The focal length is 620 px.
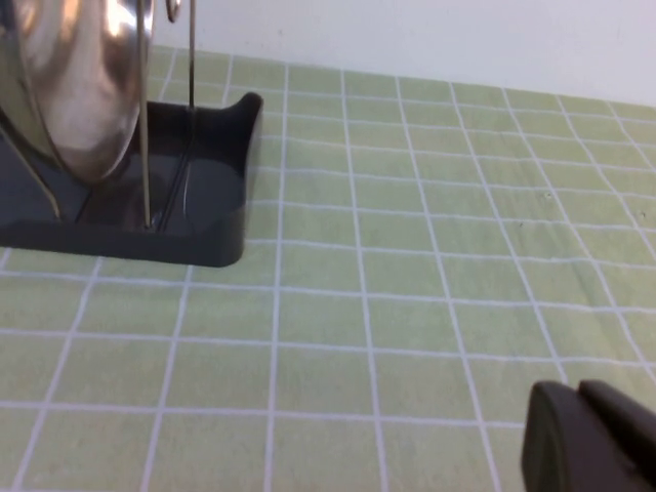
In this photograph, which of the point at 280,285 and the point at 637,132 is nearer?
the point at 280,285

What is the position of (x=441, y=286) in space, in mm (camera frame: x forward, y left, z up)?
(357, -66, -15)

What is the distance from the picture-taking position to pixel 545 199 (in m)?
0.44

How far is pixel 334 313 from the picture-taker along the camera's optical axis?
13.00 inches

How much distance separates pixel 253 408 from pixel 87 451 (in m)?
0.07

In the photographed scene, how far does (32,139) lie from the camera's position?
0.27 m

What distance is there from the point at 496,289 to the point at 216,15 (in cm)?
33.6

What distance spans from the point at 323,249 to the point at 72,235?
0.14 m

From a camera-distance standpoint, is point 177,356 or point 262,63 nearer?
point 177,356

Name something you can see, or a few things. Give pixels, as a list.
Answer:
- rack (205,220)

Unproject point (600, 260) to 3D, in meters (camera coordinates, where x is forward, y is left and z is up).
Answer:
(0.393, -0.172, -0.001)

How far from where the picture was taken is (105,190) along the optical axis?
384mm

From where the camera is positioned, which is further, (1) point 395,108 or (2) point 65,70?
(1) point 395,108

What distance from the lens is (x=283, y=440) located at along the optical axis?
0.27 metres

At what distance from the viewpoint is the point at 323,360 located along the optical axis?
306mm

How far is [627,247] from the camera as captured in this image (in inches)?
16.06

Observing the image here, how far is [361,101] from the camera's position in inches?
20.19

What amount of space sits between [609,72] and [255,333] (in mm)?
422
